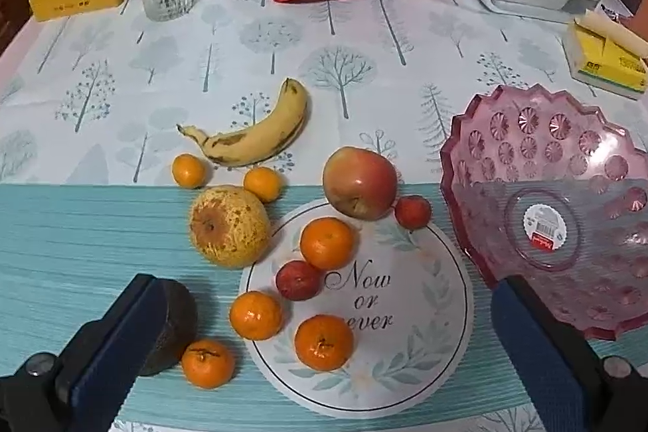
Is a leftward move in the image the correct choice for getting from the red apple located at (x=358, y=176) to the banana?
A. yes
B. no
A
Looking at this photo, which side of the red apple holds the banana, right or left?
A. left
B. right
A
